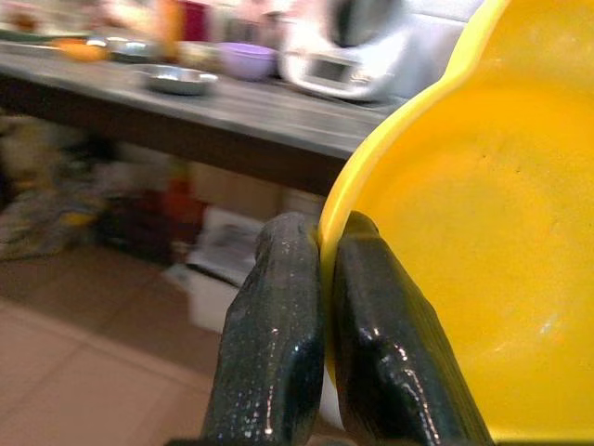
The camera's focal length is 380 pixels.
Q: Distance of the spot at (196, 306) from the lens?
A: Somewhere near 111.3cm.
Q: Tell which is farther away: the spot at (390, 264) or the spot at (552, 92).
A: The spot at (552, 92), by depth.
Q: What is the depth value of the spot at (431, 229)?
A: Estimated at 12.7cm.
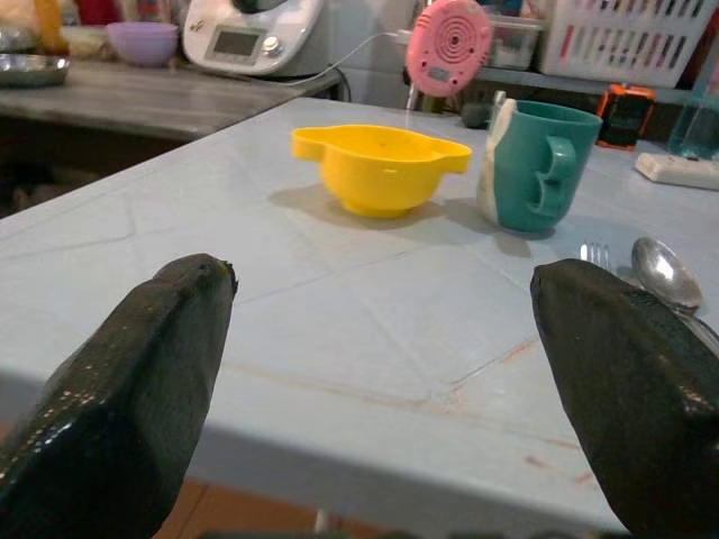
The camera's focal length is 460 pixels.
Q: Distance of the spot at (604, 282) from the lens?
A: Somewhere near 8.2cm.
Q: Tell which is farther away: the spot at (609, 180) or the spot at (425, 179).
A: The spot at (609, 180), by depth.
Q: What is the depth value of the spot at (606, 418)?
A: Estimated at 7.4cm.
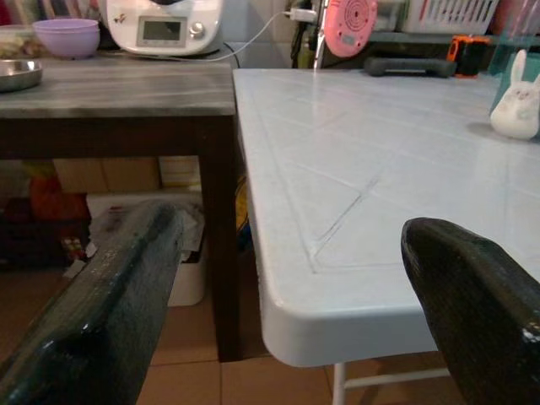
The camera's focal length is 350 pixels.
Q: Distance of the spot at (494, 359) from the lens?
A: Somewhere near 6.4cm.
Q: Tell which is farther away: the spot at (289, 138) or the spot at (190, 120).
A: The spot at (190, 120), by depth.
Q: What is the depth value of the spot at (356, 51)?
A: Estimated at 79.2cm.
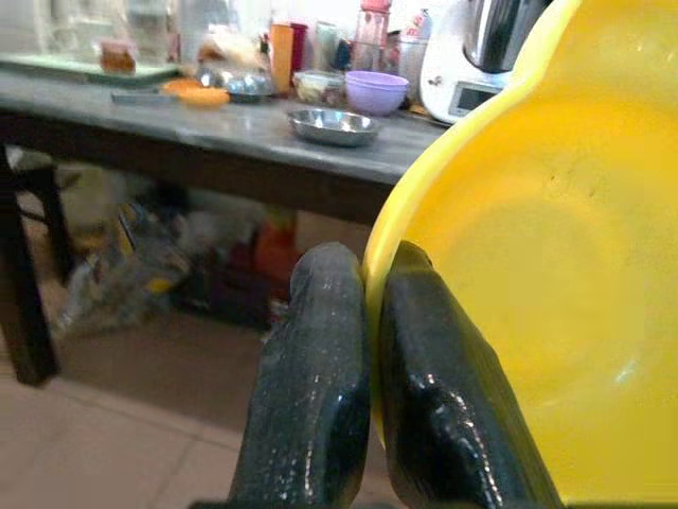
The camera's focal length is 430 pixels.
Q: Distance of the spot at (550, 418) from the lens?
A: Somewhere near 13.7cm.
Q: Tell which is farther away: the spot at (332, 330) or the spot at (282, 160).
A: The spot at (282, 160), by depth.
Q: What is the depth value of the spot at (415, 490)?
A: Estimated at 6.3cm.
